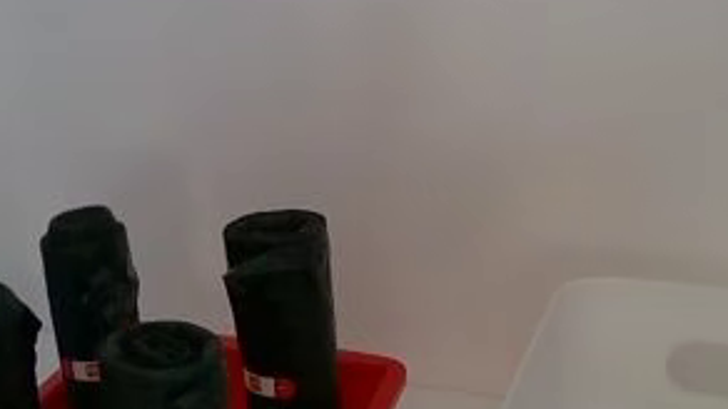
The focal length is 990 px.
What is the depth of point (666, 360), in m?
0.51
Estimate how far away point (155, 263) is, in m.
0.66
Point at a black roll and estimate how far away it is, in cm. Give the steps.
Pixel: (277, 250)
Edges: (245, 376), (335, 368)
Span in the image = √((335 - 245)² + (376 - 368)²) = 90 px
Actual span ≈ 4.2 cm
Depth = focal length · actual span / span in the image = 990 · 4.2 / 90 = 46.2 cm
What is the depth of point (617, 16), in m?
0.52
